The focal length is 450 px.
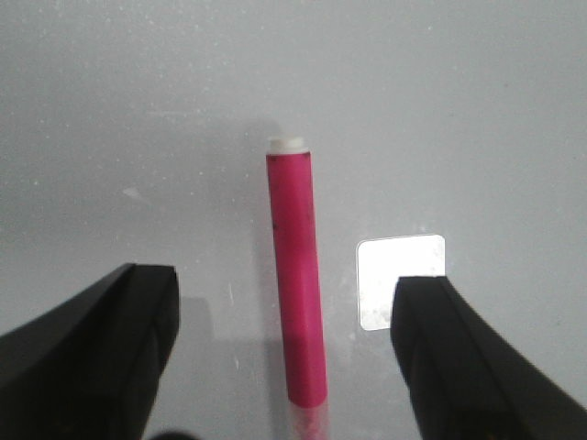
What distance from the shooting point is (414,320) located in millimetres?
94

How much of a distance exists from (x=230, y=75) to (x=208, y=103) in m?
0.012

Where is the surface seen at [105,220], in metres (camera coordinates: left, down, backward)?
(0.066, 0.007, -0.158)

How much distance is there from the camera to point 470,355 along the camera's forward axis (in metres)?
0.082

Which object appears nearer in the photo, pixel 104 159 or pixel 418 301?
pixel 418 301

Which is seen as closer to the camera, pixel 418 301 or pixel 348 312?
pixel 418 301

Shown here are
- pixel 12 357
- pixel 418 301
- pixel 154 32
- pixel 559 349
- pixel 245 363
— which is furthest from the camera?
pixel 559 349

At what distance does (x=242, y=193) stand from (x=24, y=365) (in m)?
0.103

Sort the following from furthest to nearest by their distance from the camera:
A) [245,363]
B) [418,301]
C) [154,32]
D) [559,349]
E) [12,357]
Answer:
[559,349], [245,363], [154,32], [418,301], [12,357]

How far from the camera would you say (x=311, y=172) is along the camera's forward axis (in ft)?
0.513

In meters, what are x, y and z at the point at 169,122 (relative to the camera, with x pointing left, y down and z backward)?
(0.044, -0.027, -0.158)

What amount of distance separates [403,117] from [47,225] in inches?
5.26

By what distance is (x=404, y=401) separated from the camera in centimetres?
18.9

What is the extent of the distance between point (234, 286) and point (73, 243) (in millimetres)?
58

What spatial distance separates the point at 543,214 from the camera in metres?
0.190

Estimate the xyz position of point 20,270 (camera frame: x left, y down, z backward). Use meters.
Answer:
(0.093, 0.024, -0.155)

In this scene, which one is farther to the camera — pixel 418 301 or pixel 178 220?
pixel 178 220

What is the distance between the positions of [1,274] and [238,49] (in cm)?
11.2

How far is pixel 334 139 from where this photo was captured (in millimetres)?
169

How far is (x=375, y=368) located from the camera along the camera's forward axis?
0.185 m

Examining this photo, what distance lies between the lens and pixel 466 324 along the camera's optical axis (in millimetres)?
91

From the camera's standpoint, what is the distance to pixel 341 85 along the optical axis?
0.167 m

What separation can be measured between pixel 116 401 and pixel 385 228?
0.419 ft
